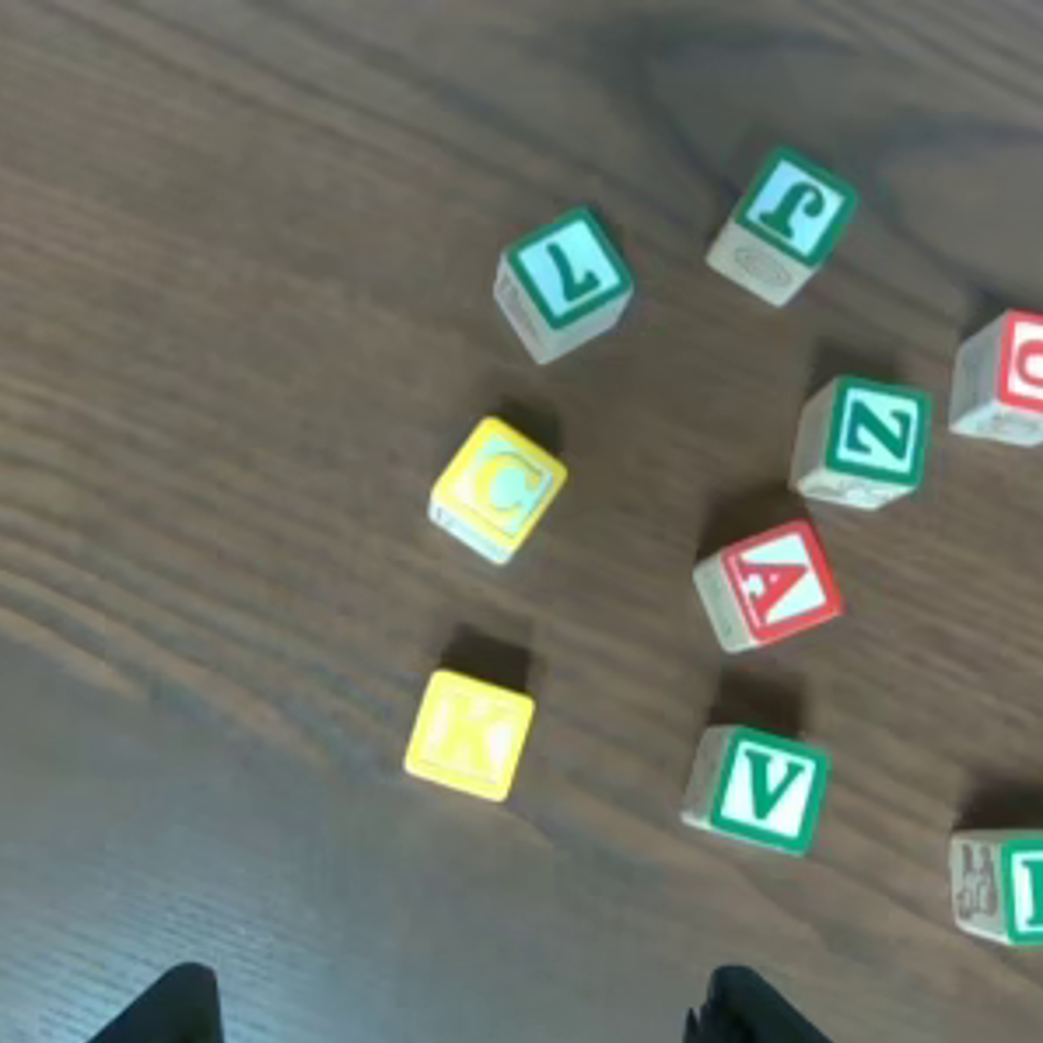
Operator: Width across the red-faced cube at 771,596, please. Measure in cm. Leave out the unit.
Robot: 3.7
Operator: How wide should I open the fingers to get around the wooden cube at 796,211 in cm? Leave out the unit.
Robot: 3.2
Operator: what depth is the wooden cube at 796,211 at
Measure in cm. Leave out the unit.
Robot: 34.1
